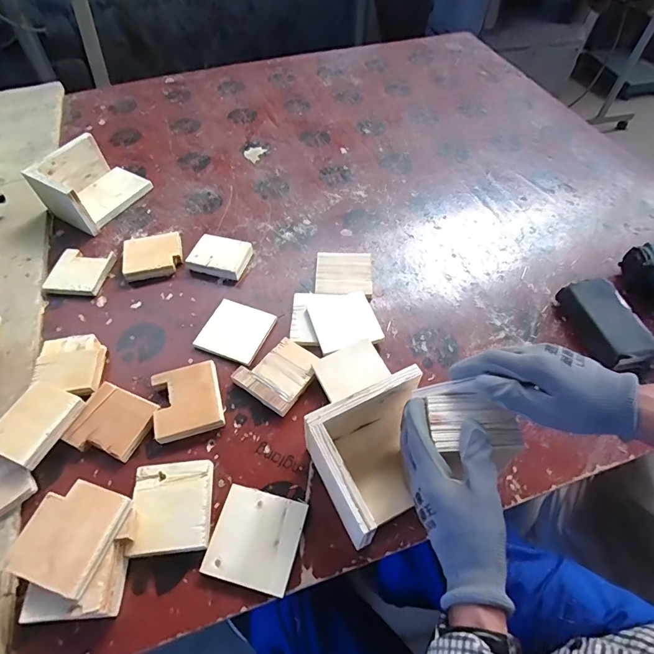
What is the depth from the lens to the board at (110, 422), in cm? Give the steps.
Edges: (117, 386), (80, 450)
True size across the line of sight ≈ 9.4 cm
Size in pixels = √((117 − 80)² + (450 − 386)²) = 74 px
Focal length ≈ 410 px
Depth = focal length × true size ÷ size in pixels = 410 × 9.4 ÷ 74 = 52.1 cm
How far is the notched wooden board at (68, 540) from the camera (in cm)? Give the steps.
Edges: (96, 485), (38, 586)
True size across the line of sight ≈ 11.5 cm
Size in pixels = √((96 − 38)² + (586 − 485)²) = 116 px
Depth = focal length × true size ÷ size in pixels = 410 × 11.5 ÷ 116 = 40.6 cm
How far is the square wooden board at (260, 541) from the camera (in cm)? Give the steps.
Edges: (268, 493), (240, 586)
True size across the line of sight ≈ 10.5 cm
Size in pixels = √((268 − 240)² + (586 − 493)²) = 97 px
Depth = focal length × true size ÷ size in pixels = 410 × 10.5 ÷ 97 = 44.4 cm
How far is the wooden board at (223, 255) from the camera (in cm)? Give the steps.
Edges: (192, 249), (248, 264)
True size across the line of sight ≈ 9.7 cm
Size in pixels = √((248 − 192)² + (264 − 249)²) = 58 px
Depth = focal length × true size ÷ size in pixels = 410 × 9.7 ÷ 58 = 68.6 cm
